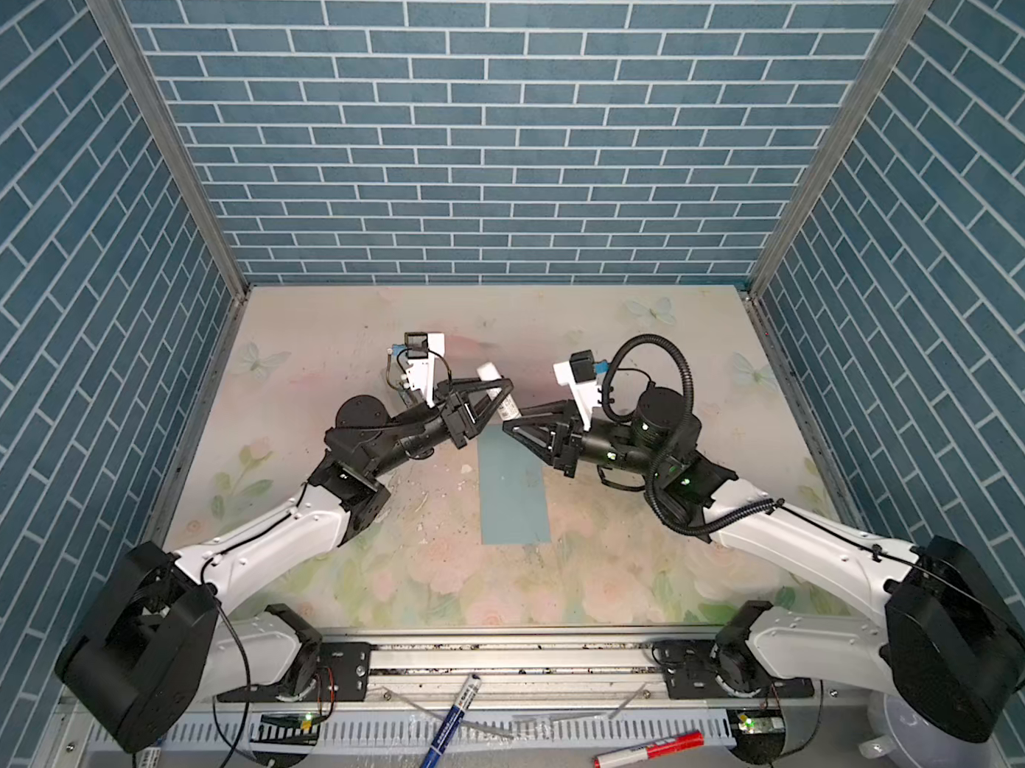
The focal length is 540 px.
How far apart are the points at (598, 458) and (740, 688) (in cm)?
34.3
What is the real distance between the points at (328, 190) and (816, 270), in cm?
98.0
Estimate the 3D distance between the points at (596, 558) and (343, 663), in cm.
40.3
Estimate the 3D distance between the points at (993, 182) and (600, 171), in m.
0.566
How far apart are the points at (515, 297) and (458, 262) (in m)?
0.152
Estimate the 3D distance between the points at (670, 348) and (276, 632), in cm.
53.9
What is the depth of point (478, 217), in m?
1.133
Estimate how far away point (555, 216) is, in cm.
113.5
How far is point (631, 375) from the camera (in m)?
0.681
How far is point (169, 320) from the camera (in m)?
1.006
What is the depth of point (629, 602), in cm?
82.0
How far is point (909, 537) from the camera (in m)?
0.838
